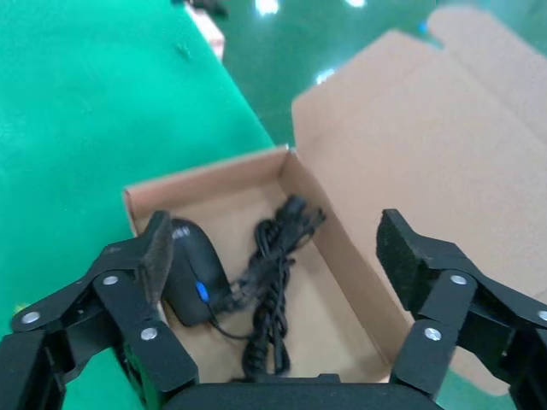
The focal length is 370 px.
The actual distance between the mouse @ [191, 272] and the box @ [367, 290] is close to 6.4 inches.
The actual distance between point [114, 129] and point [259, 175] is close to 7.3 inches.
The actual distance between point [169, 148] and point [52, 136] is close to 5.1 inches.
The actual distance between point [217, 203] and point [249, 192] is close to 1.6 inches.
